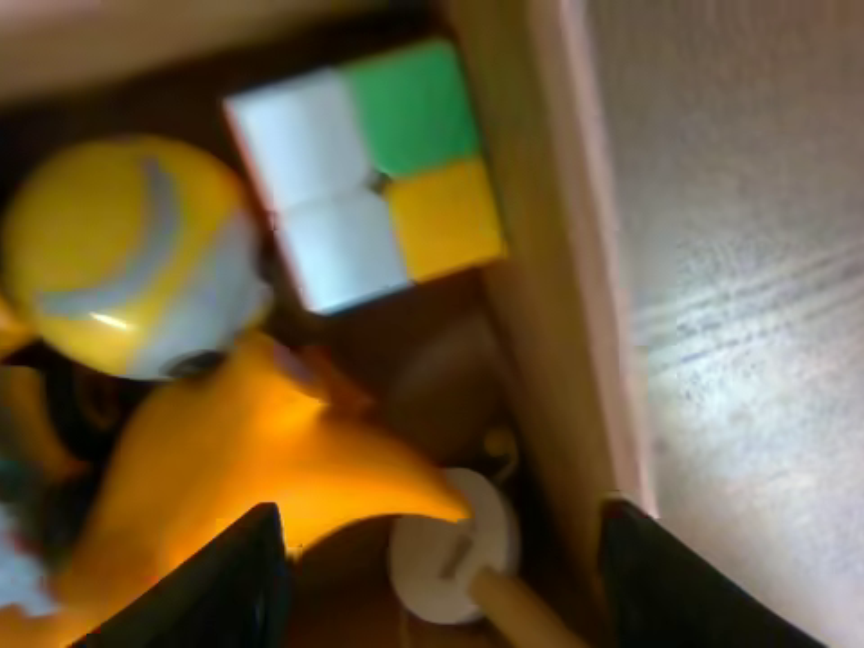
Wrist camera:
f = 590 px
Query: Tell me if the multicoloured two-by-two puzzle cube at 357,134 is wider than 20 mm.
Result: yes
Query: Give me the depth of the multicoloured two-by-two puzzle cube at 357,134. I need it in millimetres. Tell me briefly.
Result: Along the camera's viewing axis, the multicoloured two-by-two puzzle cube at 357,134 is 126 mm out.
